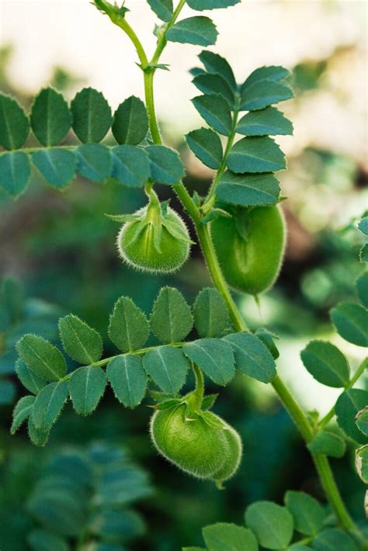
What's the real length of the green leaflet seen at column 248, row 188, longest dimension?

1.4 cm.

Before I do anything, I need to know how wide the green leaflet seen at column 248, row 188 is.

0.7 cm.

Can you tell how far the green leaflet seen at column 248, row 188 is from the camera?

28.9 cm.

